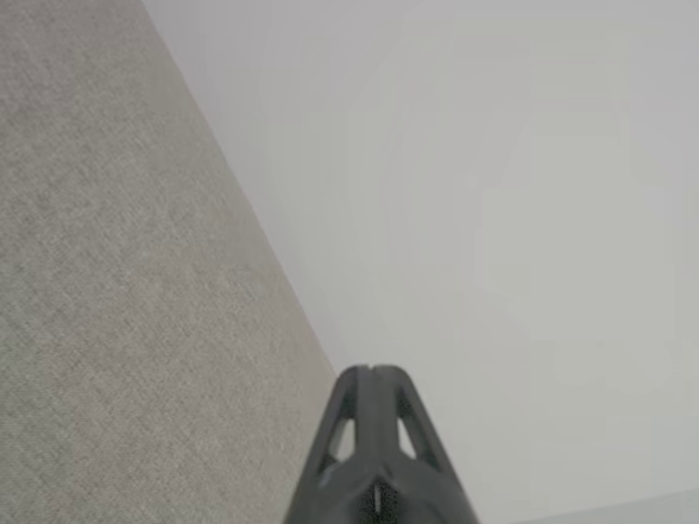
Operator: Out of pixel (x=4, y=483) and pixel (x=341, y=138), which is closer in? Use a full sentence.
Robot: For pixel (x=4, y=483) versus pixel (x=341, y=138), closer to the camera is pixel (x=4, y=483).
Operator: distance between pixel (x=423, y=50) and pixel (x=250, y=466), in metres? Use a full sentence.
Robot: From pixel (x=423, y=50) to pixel (x=250, y=466) it is 0.392 m.
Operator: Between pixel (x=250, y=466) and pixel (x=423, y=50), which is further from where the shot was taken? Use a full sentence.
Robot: Comparing pixel (x=423, y=50) with pixel (x=250, y=466), the object at greater depth is pixel (x=423, y=50).
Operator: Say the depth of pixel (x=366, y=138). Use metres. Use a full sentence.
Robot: The scene depth at pixel (x=366, y=138) is 0.570 m.
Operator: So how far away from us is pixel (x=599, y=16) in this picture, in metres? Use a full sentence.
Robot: Pixel (x=599, y=16) sits 0.481 m from the camera.
